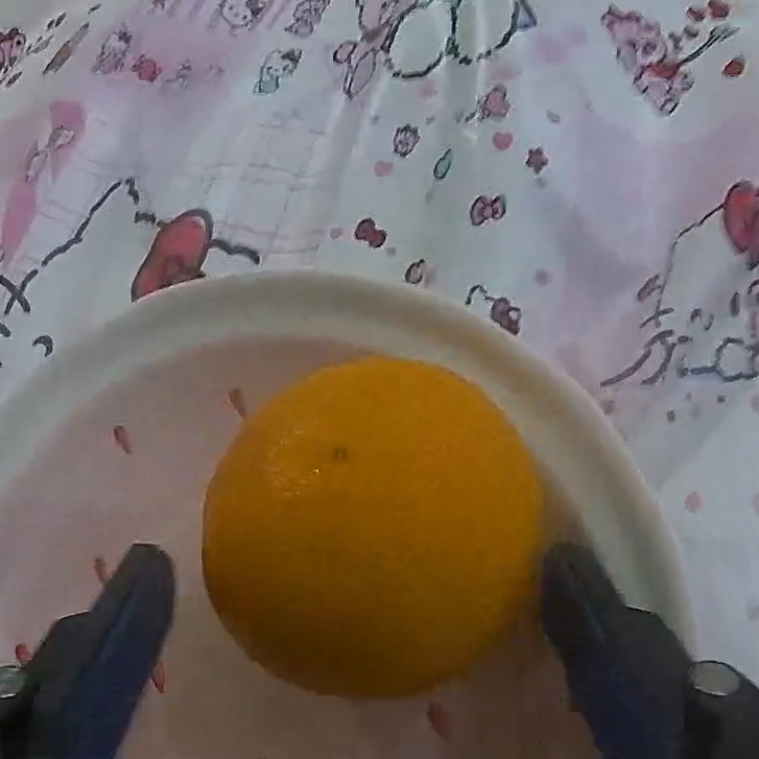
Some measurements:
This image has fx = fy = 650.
The physical width of the larger orange at pixel (x=374, y=511) comes out to 0.058 m.
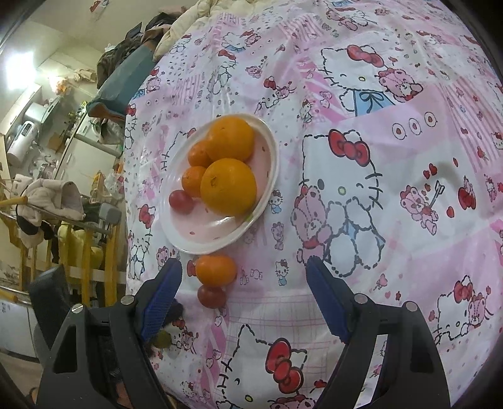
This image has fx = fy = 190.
The physical width of the orange at pixel (x=228, y=183) comes out to 0.058 m.
